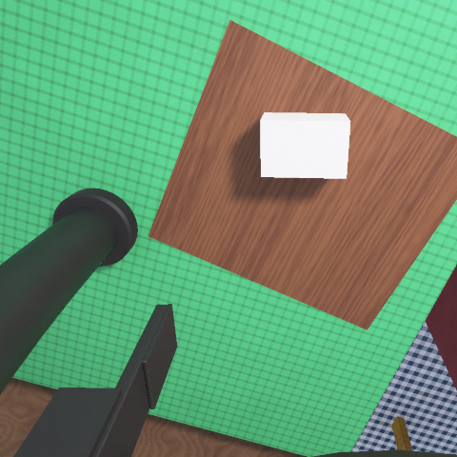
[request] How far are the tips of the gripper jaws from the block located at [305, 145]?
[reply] 0.292 m
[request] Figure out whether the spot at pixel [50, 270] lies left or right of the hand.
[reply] Left
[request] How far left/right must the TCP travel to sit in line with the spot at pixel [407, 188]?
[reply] 0.118 m to the right
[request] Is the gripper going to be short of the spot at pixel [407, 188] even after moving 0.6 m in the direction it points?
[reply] No
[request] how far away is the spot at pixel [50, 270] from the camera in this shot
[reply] 0.343 m
